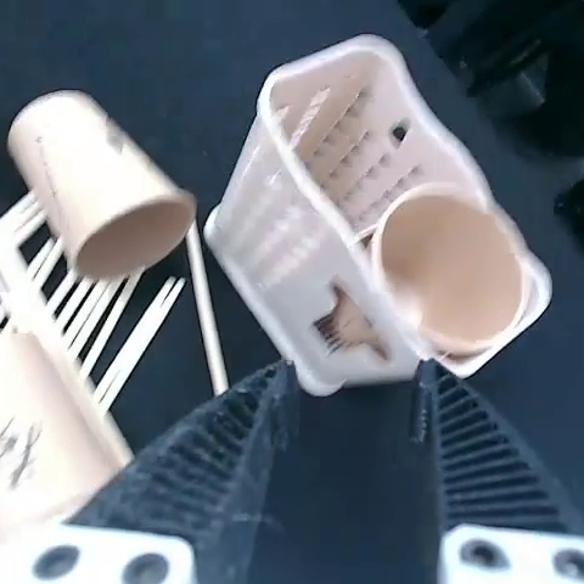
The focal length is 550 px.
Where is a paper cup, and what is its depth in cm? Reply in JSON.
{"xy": [118, 213], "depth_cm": 27.0}
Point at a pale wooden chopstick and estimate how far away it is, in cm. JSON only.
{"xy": [157, 319], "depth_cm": 33.4}
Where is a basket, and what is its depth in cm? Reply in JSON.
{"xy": [343, 136], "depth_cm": 32.1}
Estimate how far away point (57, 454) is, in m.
0.24
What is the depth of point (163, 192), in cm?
28.6
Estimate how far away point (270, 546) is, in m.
0.33
